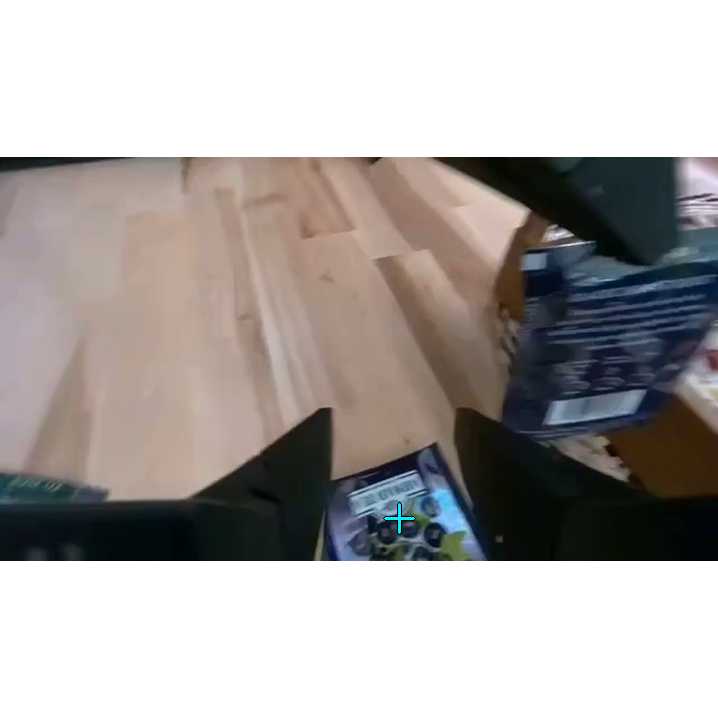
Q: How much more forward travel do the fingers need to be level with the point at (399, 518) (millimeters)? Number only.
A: 24
